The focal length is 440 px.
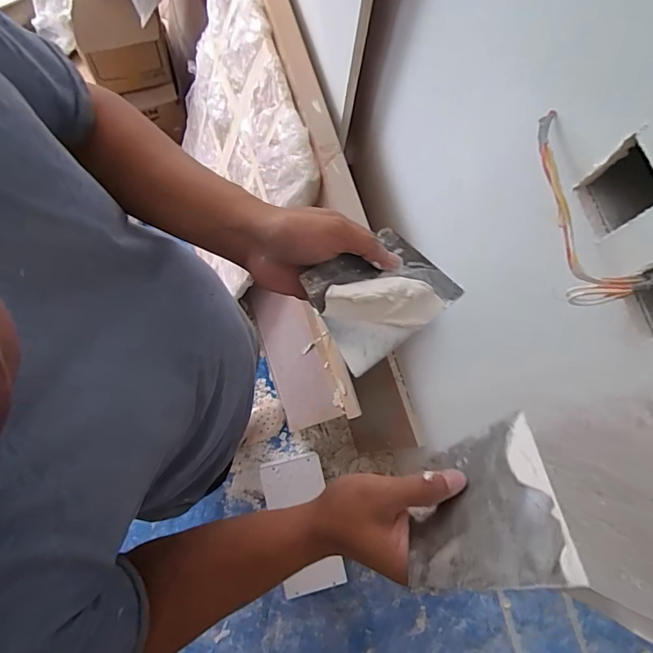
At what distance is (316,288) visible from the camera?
361 mm

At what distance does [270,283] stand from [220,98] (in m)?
0.874

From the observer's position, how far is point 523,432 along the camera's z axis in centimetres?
31.9

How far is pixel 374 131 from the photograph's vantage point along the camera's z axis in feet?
2.686

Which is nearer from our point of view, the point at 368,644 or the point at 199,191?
the point at 199,191

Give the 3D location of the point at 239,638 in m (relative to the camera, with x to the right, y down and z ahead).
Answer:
(-0.275, 0.989, 1.335)

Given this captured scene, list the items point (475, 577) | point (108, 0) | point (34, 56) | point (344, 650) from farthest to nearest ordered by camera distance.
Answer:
1. point (344, 650)
2. point (108, 0)
3. point (34, 56)
4. point (475, 577)

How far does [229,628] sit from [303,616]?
0.782ft

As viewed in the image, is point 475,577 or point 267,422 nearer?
point 475,577

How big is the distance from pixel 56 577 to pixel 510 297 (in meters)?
0.841

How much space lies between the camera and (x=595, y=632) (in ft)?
4.604

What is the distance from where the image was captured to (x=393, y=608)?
1374 mm

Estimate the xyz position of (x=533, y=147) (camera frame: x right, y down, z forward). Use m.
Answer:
(0.323, -0.278, 0.699)

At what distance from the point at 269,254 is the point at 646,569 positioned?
0.522m

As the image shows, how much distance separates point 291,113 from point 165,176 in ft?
1.852

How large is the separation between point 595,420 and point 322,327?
658mm

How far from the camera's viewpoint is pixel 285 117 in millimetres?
879

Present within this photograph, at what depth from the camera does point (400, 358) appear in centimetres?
113.1

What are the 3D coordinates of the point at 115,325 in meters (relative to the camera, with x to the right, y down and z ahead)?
(-0.157, -0.001, 0.326)

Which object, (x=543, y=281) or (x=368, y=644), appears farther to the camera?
(x=368, y=644)

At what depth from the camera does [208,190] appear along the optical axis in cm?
38.9

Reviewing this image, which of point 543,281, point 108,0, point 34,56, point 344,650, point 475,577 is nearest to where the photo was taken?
point 475,577

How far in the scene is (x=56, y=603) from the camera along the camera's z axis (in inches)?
8.58
